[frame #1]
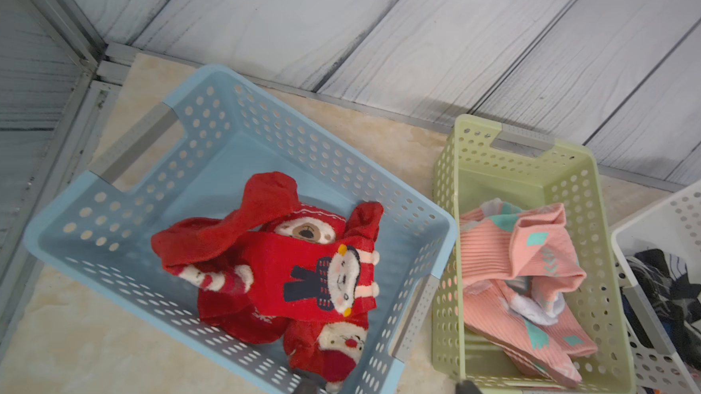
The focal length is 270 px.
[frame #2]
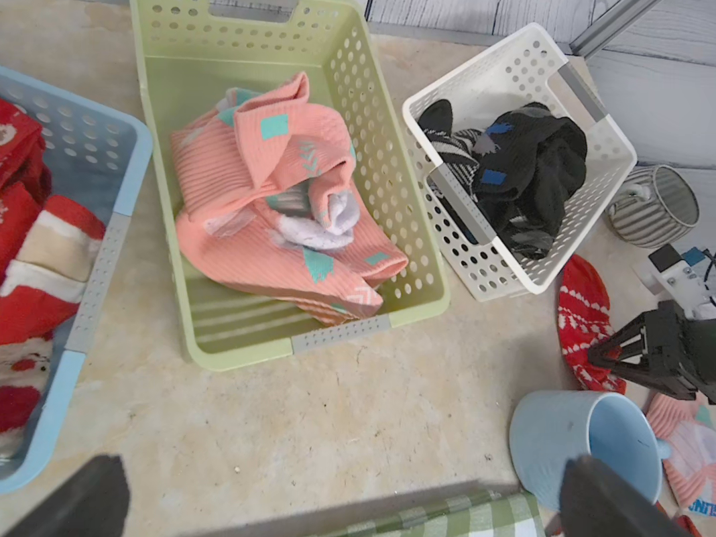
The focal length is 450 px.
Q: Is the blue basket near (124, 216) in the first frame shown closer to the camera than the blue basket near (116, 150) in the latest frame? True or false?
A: true
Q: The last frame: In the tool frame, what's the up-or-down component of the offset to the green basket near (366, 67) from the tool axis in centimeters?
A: 1.1 cm up
